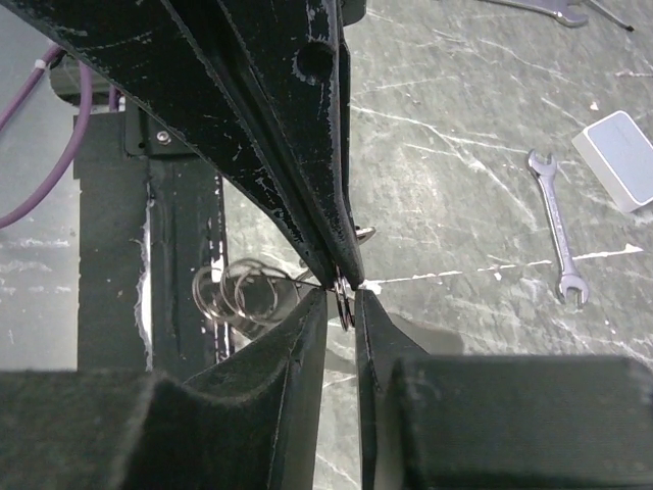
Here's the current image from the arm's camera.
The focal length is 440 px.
Operator: Depth of the spot at pixel column 302, row 278 from the viewer in centimetres? Digits only.
Robot: 40.0
Operator: Along the viewing direction, how far away is the spot at pixel column 470, row 85 in centimetres? Digits only.
Robot: 49.1
Operator: What's the range from the camera to the spot at pixel column 400, row 189 in centimetres? Digits only.
Robot: 44.3
Operator: how far away is the spot at pixel column 470, row 85 from the spot at pixel column 400, row 189
Measure in centimetres. Digits only.
Robot: 16.2
Operator: Of the spot at pixel column 244, row 37 and the spot at pixel column 223, row 195, which is a longer way from the camera?
Robot: spot at pixel column 223, row 195
Operator: The spot at pixel column 244, row 37 is how far from the spot at pixel column 223, row 195 in centimetres? Digits only.
Robot: 35.2
Operator: i need the depth for the spot at pixel column 504, row 260
Measure in centimetres. Digits only.
Robot: 43.1
